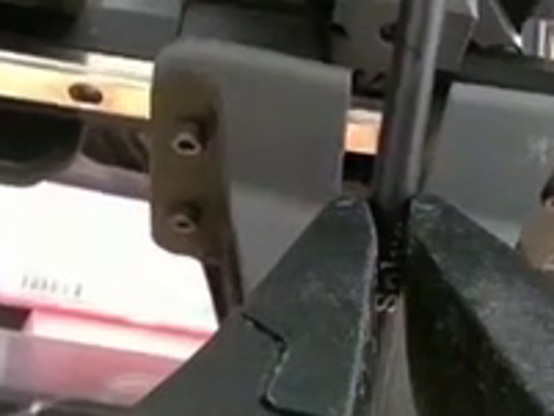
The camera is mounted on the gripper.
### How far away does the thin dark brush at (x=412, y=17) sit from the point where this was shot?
approx. 10.1 centimetres

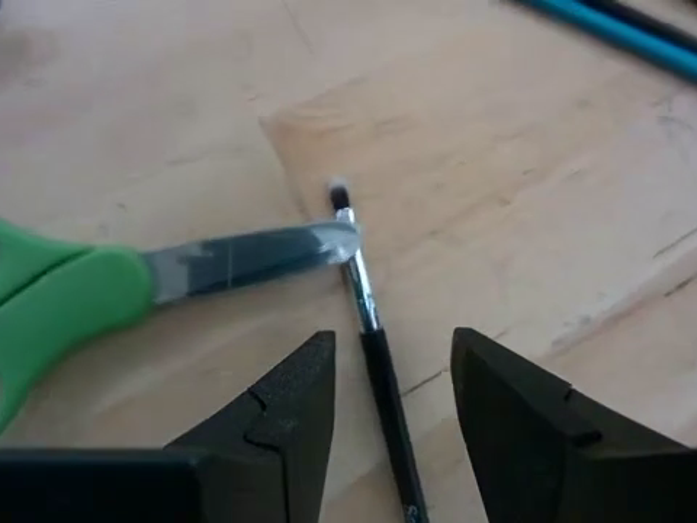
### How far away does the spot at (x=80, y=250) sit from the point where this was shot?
approx. 9.8 centimetres

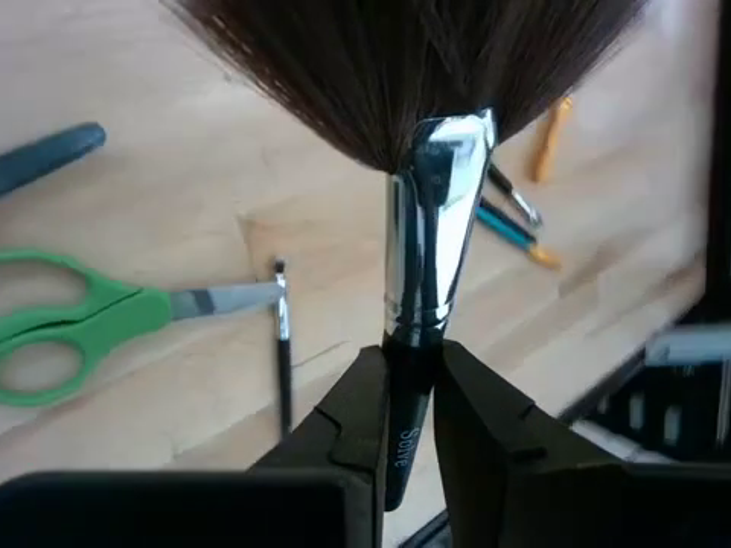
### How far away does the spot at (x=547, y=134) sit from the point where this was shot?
approx. 30.7 centimetres

